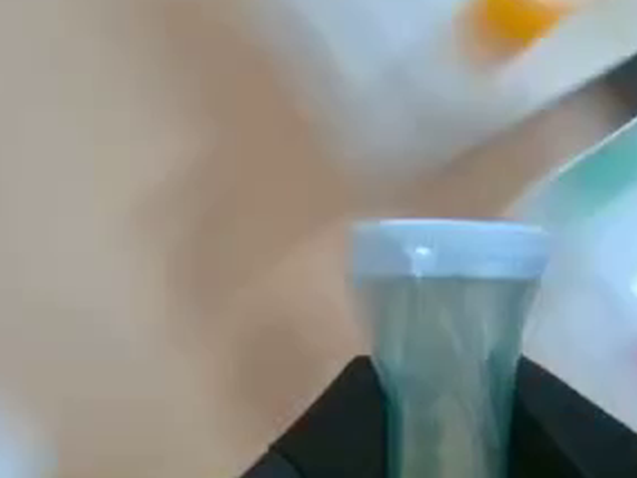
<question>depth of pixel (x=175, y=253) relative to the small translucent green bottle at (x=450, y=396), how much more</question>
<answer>18.9 cm</answer>
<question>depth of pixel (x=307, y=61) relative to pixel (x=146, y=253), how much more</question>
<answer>5.8 cm</answer>
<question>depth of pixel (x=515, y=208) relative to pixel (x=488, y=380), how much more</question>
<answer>24.4 cm</answer>
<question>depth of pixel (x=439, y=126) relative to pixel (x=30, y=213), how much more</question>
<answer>7.0 cm</answer>
